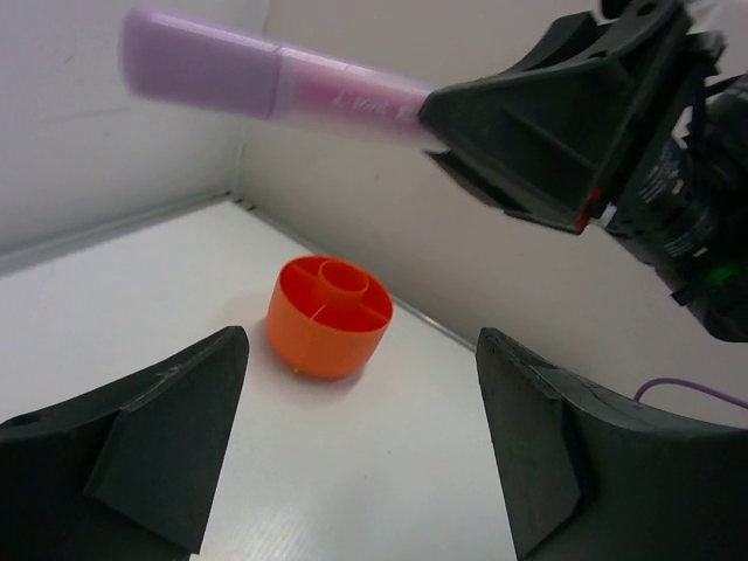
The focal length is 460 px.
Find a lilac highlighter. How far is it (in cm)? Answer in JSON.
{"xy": [180, 59], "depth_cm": 12.4}
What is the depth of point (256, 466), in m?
0.437
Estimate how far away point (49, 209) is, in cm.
58.1
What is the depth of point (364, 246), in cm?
83.7
